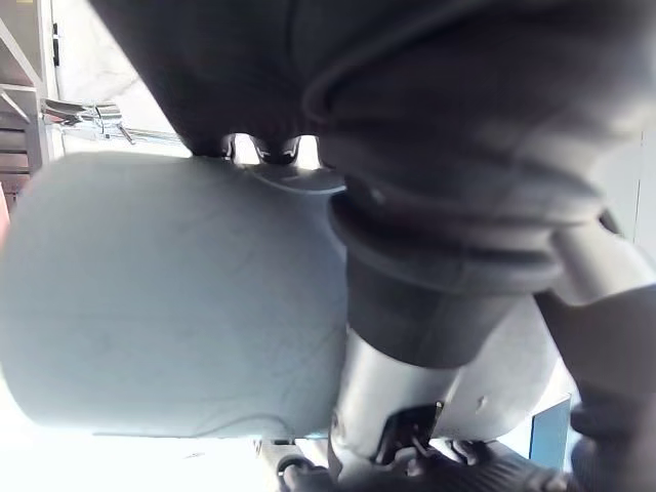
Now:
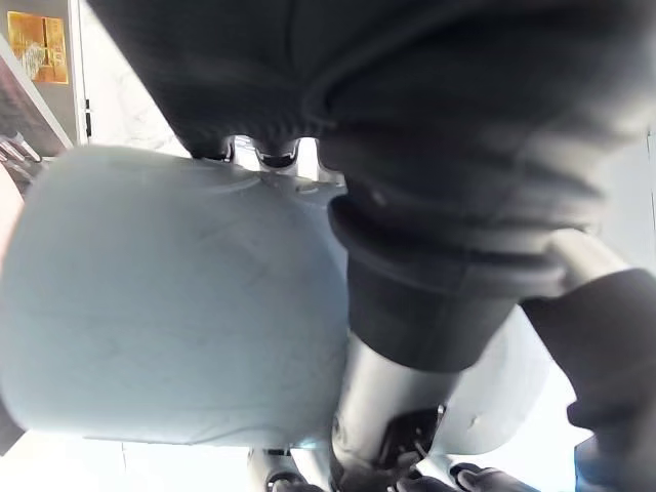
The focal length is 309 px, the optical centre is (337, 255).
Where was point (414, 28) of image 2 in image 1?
on the gripper
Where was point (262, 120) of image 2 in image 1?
on the gripper
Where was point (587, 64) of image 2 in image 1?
on the gripper
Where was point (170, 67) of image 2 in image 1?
on the gripper
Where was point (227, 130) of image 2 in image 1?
on the gripper
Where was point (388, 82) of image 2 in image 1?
on the gripper
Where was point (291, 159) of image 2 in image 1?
on the gripper
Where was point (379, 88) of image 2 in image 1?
on the gripper
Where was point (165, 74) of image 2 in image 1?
on the gripper
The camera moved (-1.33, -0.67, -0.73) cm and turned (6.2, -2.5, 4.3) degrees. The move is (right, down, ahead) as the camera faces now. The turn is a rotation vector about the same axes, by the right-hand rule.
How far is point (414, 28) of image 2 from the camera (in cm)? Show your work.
In image 1: it moves with the camera, so can't triangulate
Depth by eye ≈ 4.1 cm
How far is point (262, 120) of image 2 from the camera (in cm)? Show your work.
In image 1: it moves with the camera, so can't triangulate
Depth by eye ≈ 7.3 cm
